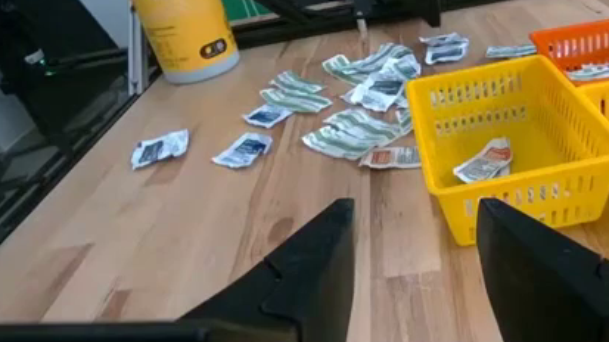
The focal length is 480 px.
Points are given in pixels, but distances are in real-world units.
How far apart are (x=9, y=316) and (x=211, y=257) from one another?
139 mm

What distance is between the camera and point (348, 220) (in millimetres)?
95

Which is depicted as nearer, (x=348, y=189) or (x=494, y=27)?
(x=348, y=189)

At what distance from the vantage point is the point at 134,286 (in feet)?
1.15

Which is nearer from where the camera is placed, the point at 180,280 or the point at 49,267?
the point at 180,280

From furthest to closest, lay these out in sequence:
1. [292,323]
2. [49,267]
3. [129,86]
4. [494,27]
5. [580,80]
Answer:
[129,86] > [494,27] > [49,267] > [580,80] > [292,323]

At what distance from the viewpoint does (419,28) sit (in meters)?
0.64

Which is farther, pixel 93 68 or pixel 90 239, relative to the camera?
pixel 93 68

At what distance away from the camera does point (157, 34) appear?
64.2cm

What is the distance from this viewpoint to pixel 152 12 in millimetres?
624

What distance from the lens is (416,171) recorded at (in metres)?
0.37

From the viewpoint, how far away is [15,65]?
81.9 cm

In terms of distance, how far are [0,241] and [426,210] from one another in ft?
1.18

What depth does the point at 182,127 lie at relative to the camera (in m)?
0.55

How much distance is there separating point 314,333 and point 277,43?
27.39 inches

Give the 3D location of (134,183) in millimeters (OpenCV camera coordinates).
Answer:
(-154, 10, 473)

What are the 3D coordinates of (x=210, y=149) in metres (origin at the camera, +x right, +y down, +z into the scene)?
(-0.090, -0.022, 0.490)

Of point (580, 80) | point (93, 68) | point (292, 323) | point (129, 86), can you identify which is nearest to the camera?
point (292, 323)

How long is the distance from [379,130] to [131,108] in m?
0.36

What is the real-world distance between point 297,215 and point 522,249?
291mm

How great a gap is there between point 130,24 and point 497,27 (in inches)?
19.56

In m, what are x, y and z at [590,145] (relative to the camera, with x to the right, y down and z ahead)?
(0.177, -0.015, 0.274)

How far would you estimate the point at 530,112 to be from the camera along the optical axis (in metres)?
0.37
